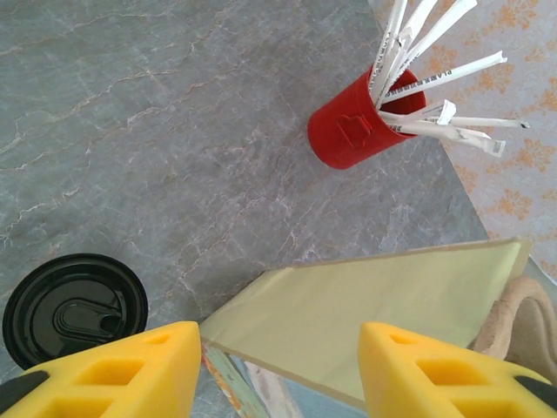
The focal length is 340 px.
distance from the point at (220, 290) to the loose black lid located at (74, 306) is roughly 13.7 cm
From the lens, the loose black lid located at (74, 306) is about 25.4 cm away.
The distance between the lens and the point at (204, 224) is 36.1 cm.
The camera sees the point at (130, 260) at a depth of 31.9 cm.
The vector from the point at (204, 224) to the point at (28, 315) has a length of 17.0 cm.
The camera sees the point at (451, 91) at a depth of 60.6 cm.
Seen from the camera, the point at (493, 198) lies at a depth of 62.3 cm.
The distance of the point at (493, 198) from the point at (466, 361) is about 66.5 cm.
